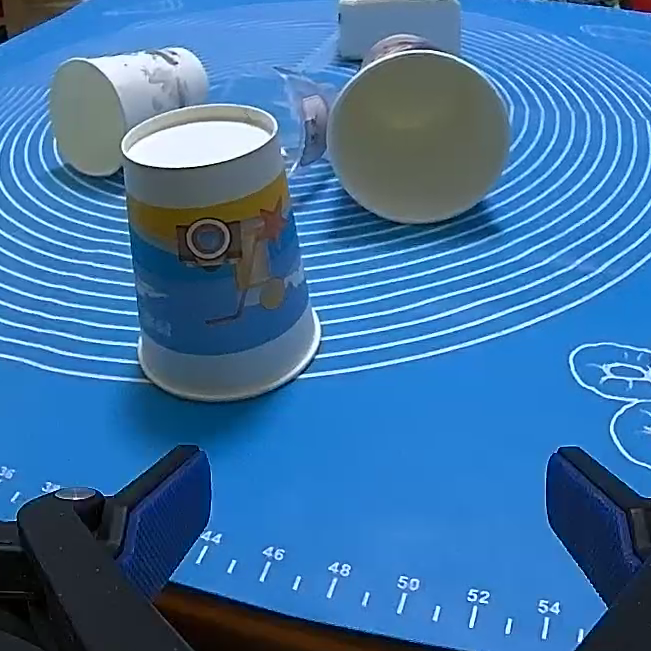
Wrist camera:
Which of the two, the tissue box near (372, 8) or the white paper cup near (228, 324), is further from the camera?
the tissue box
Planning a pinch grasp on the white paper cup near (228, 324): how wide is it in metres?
approx. 0.056 metres
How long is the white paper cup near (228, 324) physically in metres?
approx. 0.101 metres
